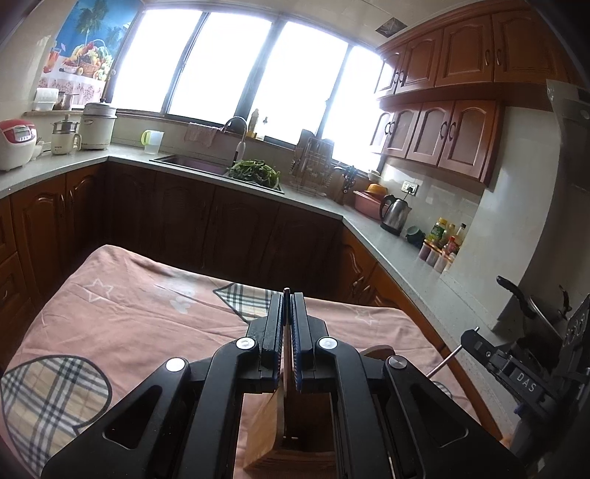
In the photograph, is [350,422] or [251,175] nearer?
[350,422]

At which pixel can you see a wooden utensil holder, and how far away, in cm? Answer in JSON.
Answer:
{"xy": [273, 431], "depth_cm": 11.5}

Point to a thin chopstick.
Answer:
(287, 295)

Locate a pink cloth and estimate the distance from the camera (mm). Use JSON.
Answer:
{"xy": [140, 317], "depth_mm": 292}

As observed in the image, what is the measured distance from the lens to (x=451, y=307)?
1.904ft

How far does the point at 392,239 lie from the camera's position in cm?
115.4

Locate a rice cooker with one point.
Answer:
(15,144)

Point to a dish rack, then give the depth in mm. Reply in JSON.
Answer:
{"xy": [313, 166], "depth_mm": 1481}

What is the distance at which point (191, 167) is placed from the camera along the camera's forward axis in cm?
132.9

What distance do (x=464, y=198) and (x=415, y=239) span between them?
402mm

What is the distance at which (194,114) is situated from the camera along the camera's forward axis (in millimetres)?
1560

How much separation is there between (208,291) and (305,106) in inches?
69.39

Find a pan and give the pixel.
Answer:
(531, 306)

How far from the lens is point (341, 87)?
159.6 cm

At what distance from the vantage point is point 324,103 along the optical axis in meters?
1.647

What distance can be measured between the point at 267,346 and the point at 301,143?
5.207ft

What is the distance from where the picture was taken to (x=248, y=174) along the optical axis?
130.0cm

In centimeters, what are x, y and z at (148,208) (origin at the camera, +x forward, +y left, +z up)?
(109.8, 75.1, 18.6)

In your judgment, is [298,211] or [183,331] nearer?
[183,331]

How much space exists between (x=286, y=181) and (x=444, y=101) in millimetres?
1199

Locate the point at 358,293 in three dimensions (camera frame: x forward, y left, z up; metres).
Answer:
(0.920, -0.317, -0.222)

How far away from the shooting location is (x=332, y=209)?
1.312 m

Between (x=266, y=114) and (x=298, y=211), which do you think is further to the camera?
(x=266, y=114)
